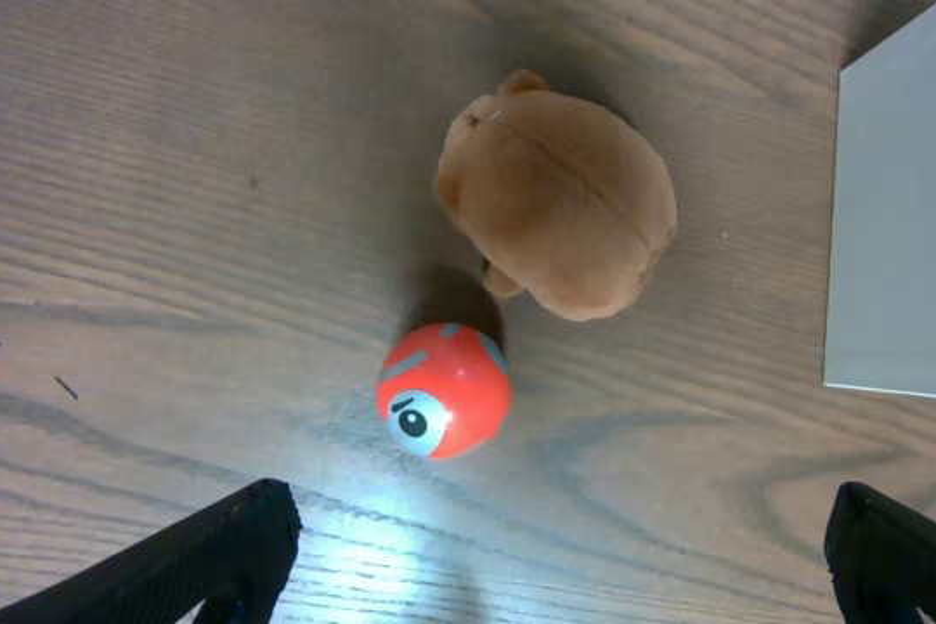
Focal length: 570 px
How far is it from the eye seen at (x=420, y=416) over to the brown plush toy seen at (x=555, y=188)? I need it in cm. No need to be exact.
Around 10 cm
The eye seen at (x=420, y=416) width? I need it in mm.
Around 26 mm
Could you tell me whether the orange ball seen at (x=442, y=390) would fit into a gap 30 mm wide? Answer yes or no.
No
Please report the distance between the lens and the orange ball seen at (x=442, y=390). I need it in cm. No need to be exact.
Around 22 cm
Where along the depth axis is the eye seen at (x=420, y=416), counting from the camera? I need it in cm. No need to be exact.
Around 22 cm
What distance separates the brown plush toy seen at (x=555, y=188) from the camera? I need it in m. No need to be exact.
Around 0.22 m
